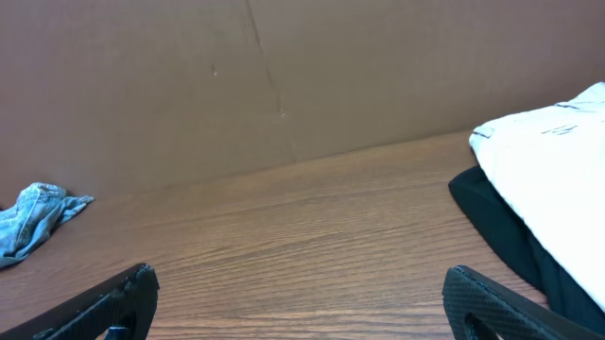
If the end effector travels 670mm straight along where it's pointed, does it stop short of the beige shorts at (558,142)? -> No
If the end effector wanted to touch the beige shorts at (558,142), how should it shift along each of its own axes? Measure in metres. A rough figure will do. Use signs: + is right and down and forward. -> [+0.33, +0.06, +0.30]
